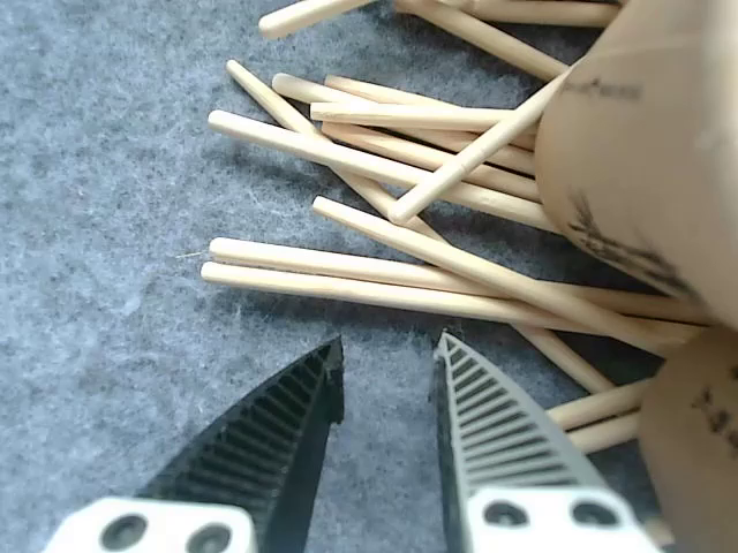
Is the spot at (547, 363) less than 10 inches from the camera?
Yep

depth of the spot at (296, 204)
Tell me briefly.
It's roughly 5.5 inches from the lens.

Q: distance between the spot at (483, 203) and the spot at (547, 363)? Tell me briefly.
Just about 1.7 inches.

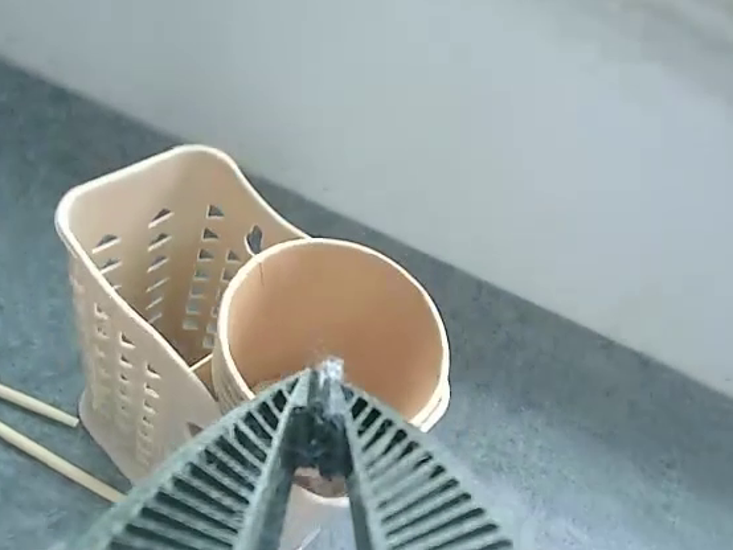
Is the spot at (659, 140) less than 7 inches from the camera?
Nope

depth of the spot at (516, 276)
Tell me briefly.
It's roughly 19.3 inches from the lens.

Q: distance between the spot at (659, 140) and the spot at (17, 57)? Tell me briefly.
Just about 18.4 inches.

